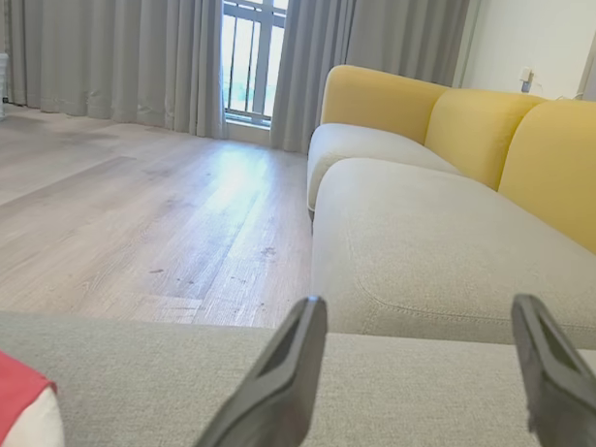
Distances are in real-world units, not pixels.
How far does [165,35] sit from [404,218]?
3063 mm

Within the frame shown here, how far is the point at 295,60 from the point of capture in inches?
137.43

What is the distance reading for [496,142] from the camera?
1.64 meters

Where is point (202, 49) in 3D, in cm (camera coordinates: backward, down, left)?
(-346.2, -113.0, 59.8)

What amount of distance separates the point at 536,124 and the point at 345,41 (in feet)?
7.50

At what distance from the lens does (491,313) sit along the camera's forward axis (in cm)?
57.2

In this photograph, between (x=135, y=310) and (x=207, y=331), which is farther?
(x=135, y=310)

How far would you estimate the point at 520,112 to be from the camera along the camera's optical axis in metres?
1.58

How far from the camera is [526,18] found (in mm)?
2258

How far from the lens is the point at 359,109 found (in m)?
2.75

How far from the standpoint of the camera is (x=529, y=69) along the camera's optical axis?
2141 mm

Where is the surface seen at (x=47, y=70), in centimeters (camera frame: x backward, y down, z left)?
(-351.8, -95.6, 154.8)

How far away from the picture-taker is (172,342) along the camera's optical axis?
0.37 metres

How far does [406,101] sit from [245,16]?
1513mm

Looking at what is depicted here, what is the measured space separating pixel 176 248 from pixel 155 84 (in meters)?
2.31

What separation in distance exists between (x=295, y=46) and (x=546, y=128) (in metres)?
2.45

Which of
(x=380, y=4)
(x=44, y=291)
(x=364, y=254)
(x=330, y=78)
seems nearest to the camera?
(x=364, y=254)

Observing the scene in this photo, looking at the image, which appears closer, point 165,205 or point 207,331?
point 207,331

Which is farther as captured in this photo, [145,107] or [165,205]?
[145,107]

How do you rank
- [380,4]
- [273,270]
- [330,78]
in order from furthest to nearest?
[380,4] → [330,78] → [273,270]

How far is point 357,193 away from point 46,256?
855mm

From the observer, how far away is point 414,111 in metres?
2.67

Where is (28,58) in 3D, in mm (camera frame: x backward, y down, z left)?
(-3497, -1017, 1643)
